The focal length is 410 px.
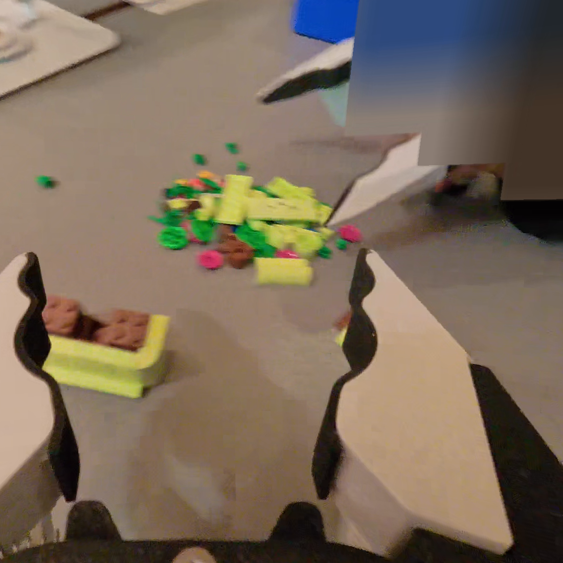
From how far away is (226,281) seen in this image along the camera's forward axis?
25.2 centimetres

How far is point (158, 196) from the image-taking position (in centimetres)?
28.5

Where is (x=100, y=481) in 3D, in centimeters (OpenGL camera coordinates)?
(-7.9, -8.8, -16.6)

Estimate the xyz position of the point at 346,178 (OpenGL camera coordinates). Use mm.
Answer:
(46, 81, -346)

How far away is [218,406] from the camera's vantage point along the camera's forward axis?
0.662 ft

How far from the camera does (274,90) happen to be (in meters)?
0.29

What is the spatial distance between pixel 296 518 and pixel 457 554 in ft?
0.07

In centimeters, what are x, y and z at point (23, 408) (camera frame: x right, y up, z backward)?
(-4.8, -2.3, -6.7)

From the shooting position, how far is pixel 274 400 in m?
0.21

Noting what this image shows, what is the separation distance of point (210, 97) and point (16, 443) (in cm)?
37.6

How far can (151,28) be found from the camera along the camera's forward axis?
44.7cm

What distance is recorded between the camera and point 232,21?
0.50 m

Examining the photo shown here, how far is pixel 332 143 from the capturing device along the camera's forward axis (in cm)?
37.3

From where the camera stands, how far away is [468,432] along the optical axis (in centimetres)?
8.0

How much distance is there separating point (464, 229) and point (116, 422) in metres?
0.28
